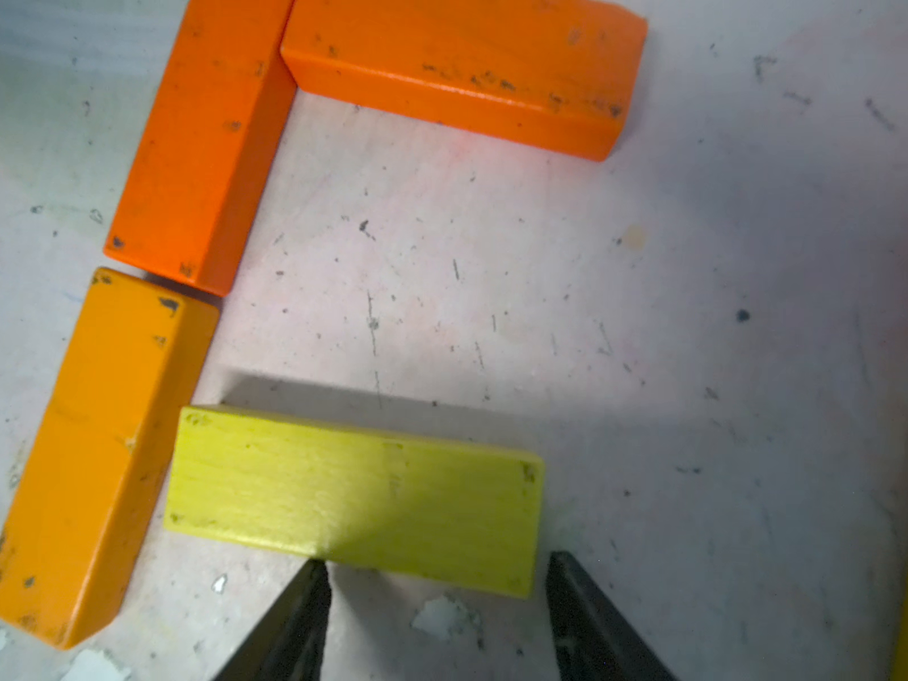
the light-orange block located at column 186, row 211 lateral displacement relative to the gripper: 64 mm to the left.
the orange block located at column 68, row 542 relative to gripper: 92 mm to the left / 4 mm up / 3 mm forward.
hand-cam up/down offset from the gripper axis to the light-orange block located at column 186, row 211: 74 mm up.
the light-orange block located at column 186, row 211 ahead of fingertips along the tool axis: 41 mm.
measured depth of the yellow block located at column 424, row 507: 87 mm.
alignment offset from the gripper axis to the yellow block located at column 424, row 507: 1 mm to the left / 20 mm up.
